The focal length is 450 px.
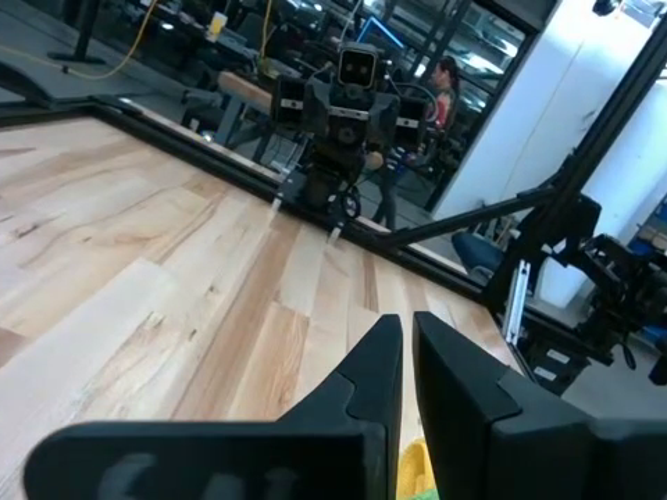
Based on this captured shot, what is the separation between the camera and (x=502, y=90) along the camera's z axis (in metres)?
4.007

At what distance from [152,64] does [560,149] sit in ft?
12.670

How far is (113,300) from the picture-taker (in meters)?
0.362

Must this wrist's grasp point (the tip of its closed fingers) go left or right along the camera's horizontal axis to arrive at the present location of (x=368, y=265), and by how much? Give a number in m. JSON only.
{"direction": "right", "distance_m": 0.040}

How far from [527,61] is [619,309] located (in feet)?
12.329

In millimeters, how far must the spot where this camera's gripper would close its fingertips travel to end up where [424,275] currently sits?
698

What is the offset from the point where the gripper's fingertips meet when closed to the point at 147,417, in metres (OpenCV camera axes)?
(-0.131, 0.083, 0.174)

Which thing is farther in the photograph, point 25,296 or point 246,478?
point 25,296

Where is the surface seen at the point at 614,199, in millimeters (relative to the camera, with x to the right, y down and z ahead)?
(2412, -435, 3688)

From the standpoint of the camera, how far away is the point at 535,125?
399.3 cm

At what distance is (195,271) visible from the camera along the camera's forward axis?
0.456 m

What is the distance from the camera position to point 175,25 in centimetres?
367.3

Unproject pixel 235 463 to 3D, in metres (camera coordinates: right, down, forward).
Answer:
(-0.008, 0.017, 0.036)

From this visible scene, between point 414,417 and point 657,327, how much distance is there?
0.642 m

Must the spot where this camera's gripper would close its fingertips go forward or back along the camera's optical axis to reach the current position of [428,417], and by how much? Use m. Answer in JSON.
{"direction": "back", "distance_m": 0.022}

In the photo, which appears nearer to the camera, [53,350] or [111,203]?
[53,350]

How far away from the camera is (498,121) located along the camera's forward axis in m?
4.062

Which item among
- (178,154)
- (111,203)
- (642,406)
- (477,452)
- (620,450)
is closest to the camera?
(620,450)

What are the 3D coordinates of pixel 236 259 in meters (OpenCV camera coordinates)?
(-0.109, 0.010, 0.521)

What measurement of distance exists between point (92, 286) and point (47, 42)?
4647mm

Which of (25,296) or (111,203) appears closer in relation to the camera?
(25,296)

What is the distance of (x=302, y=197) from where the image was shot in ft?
2.454

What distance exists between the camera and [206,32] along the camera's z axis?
3.540 meters

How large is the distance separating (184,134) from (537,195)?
0.620 meters

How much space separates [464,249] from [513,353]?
7.442 ft

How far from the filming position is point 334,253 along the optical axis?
2.252 feet

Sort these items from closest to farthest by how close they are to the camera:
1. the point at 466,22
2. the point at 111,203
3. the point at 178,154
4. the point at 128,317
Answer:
the point at 128,317 → the point at 111,203 → the point at 178,154 → the point at 466,22
